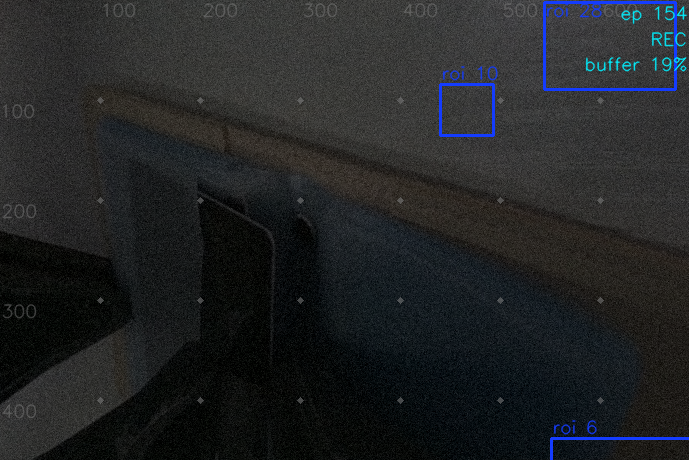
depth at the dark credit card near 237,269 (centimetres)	14.4
